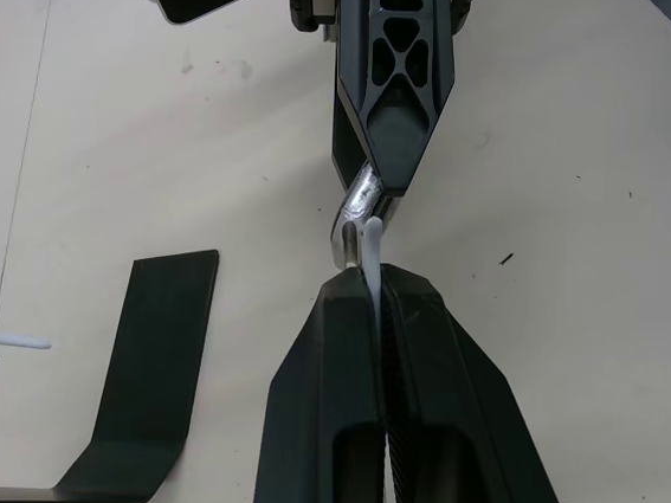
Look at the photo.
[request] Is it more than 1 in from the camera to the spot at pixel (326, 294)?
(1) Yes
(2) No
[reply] (1)
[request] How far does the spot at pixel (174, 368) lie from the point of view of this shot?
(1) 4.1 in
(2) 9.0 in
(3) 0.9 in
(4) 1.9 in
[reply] (2)
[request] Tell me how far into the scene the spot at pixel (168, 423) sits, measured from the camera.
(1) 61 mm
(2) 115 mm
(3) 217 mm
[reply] (3)
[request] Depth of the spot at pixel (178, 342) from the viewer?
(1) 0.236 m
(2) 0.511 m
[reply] (1)
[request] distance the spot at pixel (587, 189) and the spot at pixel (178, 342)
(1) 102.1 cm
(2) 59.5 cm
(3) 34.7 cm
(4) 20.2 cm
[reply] (4)
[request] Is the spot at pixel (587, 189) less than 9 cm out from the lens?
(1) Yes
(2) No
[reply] (2)
